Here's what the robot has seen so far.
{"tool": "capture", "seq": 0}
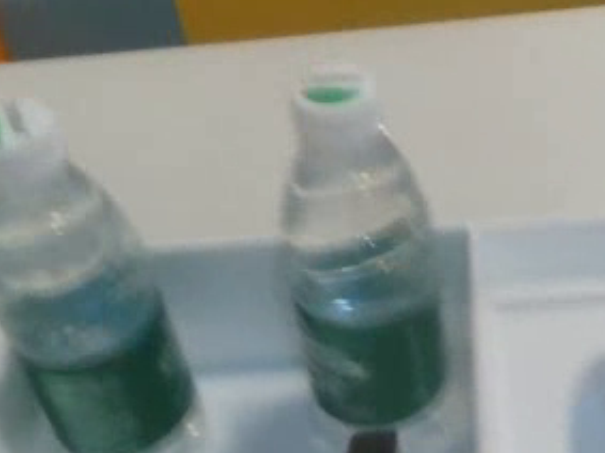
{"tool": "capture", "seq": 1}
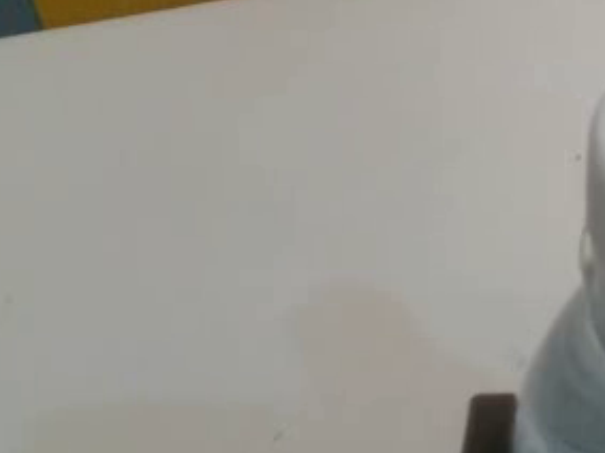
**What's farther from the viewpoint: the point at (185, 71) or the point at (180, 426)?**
The point at (185, 71).

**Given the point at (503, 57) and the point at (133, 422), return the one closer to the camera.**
The point at (133, 422).

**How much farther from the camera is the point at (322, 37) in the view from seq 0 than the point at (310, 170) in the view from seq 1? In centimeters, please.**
41cm.

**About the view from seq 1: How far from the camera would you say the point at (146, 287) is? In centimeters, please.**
Around 39cm.

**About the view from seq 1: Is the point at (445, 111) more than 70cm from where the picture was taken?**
No.

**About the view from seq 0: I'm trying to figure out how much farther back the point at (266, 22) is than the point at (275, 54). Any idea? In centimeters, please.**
Around 30cm.

